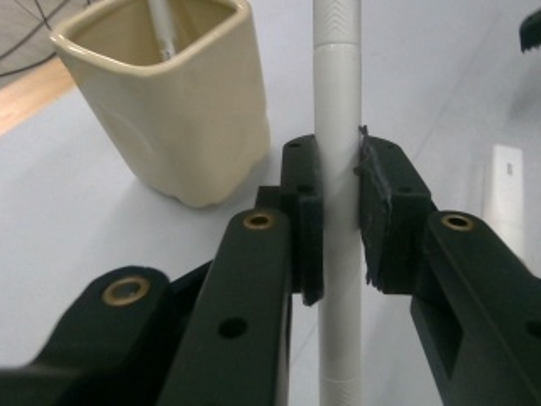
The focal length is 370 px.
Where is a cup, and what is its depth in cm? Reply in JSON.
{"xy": [164, 102], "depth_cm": 16.8}
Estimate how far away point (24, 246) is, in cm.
23.2
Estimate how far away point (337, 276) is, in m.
0.100
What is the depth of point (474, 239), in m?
0.074
